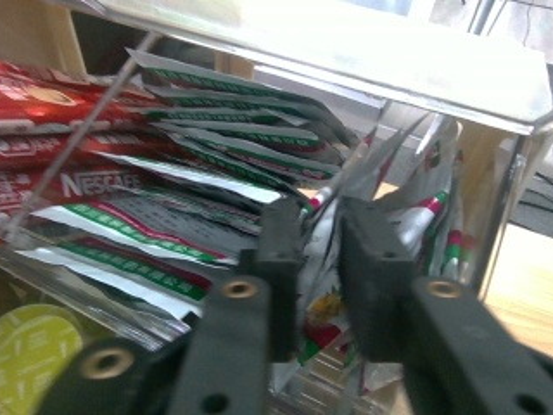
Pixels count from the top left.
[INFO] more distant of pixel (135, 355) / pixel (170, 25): pixel (170, 25)
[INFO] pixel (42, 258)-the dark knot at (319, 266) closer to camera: no dark knot in view
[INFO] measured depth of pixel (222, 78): 13 centimeters
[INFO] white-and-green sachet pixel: (318, 260)
